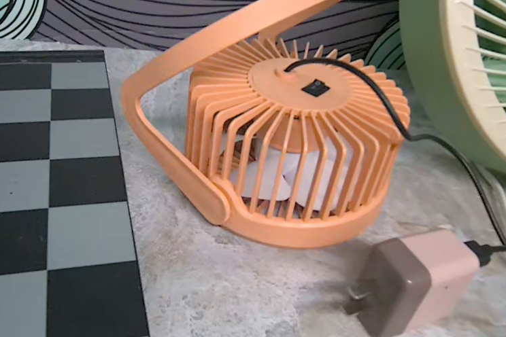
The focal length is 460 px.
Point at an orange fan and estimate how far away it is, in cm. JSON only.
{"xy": [281, 168], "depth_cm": 22.5}
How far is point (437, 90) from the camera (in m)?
0.273
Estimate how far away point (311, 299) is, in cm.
22.7
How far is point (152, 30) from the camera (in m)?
0.459
